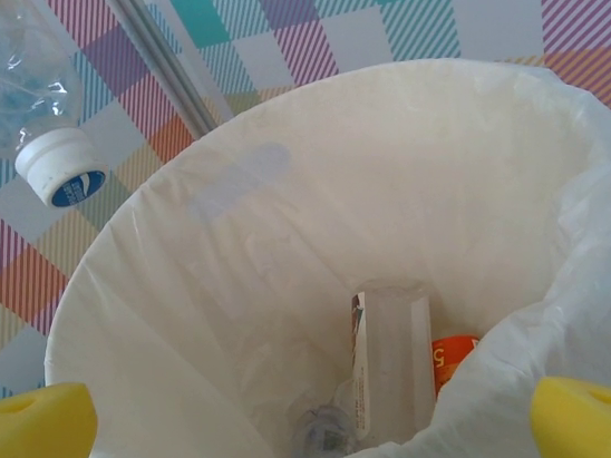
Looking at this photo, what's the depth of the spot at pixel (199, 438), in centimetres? 26.0cm.
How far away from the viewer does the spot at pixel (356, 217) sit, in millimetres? About 360mm.
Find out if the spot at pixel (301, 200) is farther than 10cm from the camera yes
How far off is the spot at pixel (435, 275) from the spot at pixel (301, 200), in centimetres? About 13.2cm, straight-line.
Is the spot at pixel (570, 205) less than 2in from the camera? no
